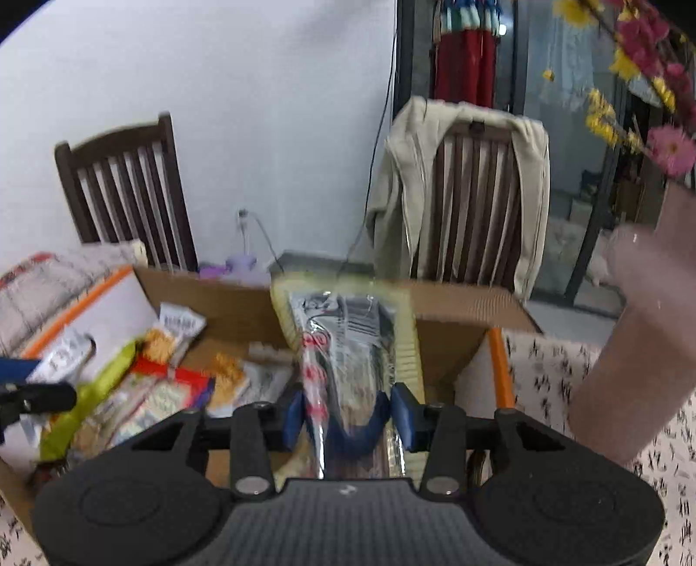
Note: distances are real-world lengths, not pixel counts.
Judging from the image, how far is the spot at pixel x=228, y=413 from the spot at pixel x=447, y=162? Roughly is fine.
84 cm.
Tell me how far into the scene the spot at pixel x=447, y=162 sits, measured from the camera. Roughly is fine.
79 cm.
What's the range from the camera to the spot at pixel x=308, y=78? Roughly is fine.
118 cm.
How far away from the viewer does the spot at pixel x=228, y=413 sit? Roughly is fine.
20 cm.
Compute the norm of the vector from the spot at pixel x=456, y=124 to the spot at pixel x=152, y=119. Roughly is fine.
87 cm.
